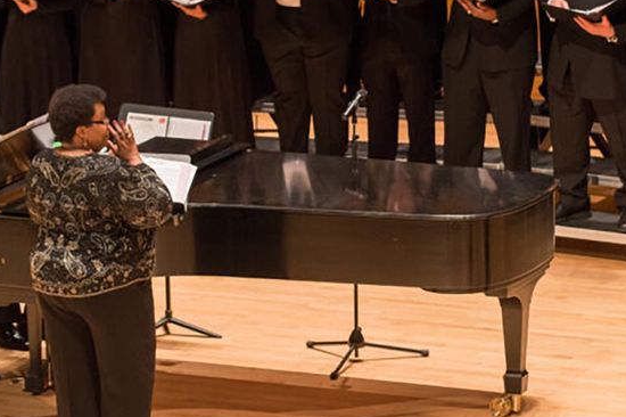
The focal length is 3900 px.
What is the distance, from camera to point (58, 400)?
38.1 feet

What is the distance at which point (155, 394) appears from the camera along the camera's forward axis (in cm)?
1351

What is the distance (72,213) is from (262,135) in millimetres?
8351

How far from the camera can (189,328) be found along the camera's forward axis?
1487 centimetres

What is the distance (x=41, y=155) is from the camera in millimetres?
11137

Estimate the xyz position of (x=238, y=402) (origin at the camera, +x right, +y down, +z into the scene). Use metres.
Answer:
(-0.25, 0.66, 13.31)

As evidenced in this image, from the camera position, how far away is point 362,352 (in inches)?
565

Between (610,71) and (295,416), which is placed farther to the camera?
(610,71)

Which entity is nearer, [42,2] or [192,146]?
[192,146]

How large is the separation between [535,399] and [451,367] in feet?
2.44

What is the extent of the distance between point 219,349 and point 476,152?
2.50m

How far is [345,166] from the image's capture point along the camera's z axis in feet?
43.7

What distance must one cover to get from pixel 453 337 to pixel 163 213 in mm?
3854

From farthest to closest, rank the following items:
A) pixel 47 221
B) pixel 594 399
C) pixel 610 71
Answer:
pixel 610 71 > pixel 594 399 > pixel 47 221

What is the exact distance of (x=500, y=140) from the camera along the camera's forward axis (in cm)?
1655

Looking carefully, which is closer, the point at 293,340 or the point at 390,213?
the point at 390,213

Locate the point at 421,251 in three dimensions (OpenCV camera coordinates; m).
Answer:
(0.33, 0.13, 11.79)

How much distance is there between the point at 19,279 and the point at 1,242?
0.13m

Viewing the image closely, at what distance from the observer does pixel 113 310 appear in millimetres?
11209

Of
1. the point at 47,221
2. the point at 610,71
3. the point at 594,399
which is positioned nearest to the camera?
the point at 47,221

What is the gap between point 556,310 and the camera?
15.4 m

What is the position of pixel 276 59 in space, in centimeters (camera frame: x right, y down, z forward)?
(-16, -64, 1678)

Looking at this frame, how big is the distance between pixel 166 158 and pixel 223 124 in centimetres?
417
